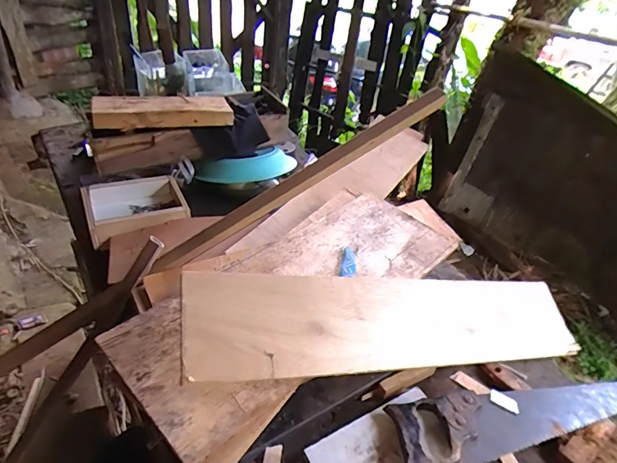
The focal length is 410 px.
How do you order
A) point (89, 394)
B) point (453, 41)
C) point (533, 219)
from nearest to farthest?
point (89, 394) → point (533, 219) → point (453, 41)

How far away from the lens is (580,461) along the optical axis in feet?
1.737

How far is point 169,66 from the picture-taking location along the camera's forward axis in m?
1.064

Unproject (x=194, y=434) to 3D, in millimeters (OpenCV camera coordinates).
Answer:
(-115, 206, 418)

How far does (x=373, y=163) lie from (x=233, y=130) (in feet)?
1.077

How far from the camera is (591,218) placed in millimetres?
2094

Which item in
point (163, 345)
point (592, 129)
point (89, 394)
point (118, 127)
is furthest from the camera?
point (592, 129)

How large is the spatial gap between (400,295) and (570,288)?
6.478 ft

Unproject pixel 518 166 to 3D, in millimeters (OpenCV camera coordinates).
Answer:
(1189, -369, 2343)

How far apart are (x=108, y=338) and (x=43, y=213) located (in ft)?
7.198

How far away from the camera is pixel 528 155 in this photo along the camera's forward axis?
231.2cm

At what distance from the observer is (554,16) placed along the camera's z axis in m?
2.187

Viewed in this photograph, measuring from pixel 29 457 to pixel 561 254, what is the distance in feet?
7.932

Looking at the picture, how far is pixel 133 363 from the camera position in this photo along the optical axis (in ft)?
1.550

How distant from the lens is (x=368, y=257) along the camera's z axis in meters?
0.675

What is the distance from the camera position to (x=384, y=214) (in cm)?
77.6

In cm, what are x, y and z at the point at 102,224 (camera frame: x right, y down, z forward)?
(-35.4, -1.2, 71.0)

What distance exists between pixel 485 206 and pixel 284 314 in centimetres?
225.9

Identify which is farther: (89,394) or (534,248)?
(534,248)

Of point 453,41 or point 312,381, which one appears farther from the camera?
point 453,41

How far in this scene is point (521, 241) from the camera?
7.727 ft

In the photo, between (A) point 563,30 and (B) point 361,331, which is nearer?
(B) point 361,331

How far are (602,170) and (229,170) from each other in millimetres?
2021
